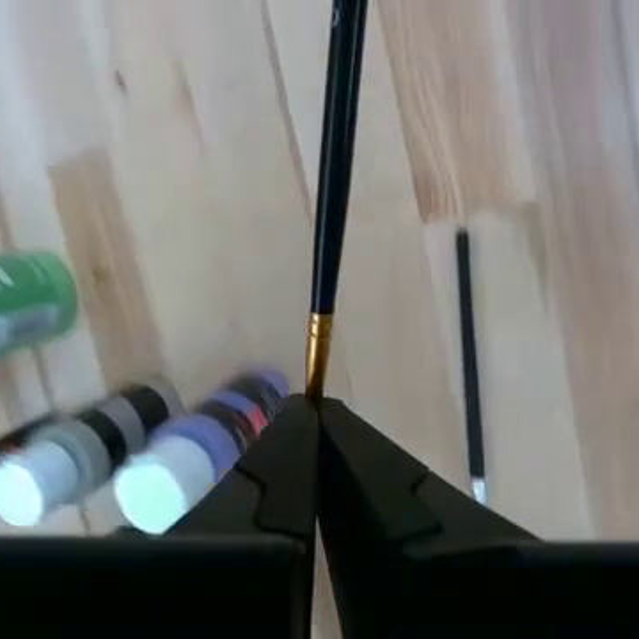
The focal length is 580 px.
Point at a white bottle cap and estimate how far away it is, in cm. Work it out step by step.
Pixel: (164, 480)
Edges: (127, 517), (197, 446)
Apparent size = sqrt((197 - 127)^2 + (517 - 446)^2) = 100 px
True size ≈ 3.2 cm
Depth = focal length * true size / apparent size = 580 * 3.2 / 100 = 18.6 cm
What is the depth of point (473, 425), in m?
0.24
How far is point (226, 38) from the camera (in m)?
0.25
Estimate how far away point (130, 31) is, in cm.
26.5
